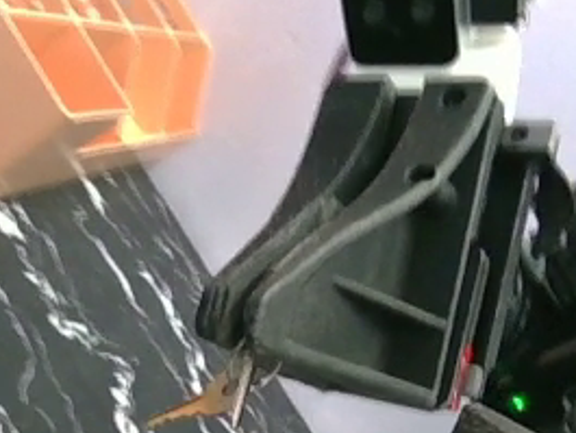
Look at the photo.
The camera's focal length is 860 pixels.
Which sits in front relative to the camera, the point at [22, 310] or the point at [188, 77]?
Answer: the point at [22, 310]
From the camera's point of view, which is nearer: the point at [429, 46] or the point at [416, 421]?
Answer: the point at [429, 46]
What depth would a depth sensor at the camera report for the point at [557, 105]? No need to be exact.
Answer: 69 cm
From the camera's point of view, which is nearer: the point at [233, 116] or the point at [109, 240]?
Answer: the point at [109, 240]
